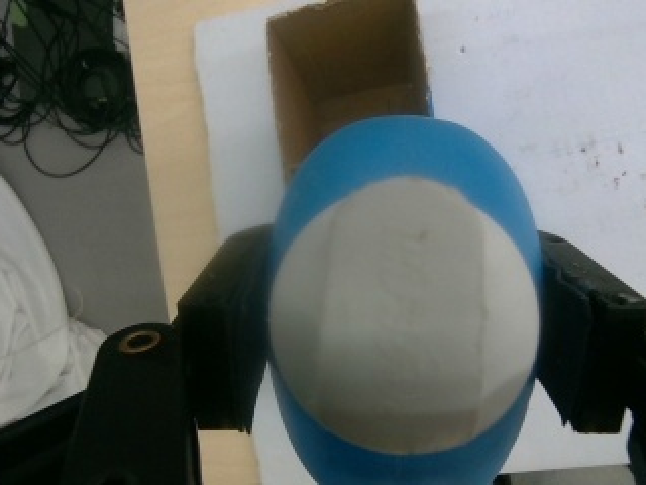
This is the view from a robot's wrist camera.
Which one is less deep in the scene, the spot at pixel x=73, y=182 or the spot at pixel x=182, y=237?
=> The spot at pixel x=182, y=237
Which one is less deep in the scene, the spot at pixel x=390, y=197 or the blue box seen at x=346, y=61?
=> The spot at pixel x=390, y=197
Need depth of the spot at pixel x=59, y=186 from the camera.
=> Approximately 120.7cm
What's the camera's distance to the spot at pixel x=89, y=45?
=> Approximately 113.9cm
From the camera, how far is the spot at pixel x=55, y=389?
=> Approximately 114.8cm
